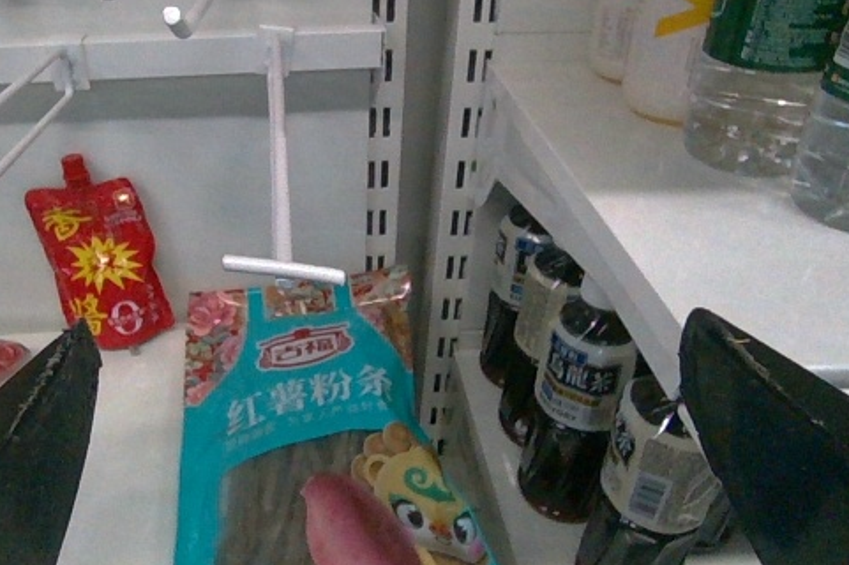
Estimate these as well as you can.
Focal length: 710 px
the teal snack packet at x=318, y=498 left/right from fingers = 0.3 in left
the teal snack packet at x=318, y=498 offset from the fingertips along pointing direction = 8.0 in
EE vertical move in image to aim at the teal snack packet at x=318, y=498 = down
